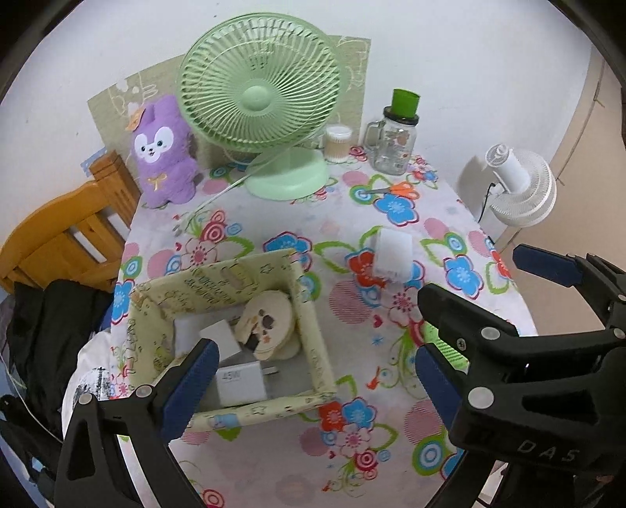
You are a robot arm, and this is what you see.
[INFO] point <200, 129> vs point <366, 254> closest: Point <200, 129>.
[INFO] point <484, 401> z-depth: 4 centimeters.
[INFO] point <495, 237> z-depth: 120 centimeters.
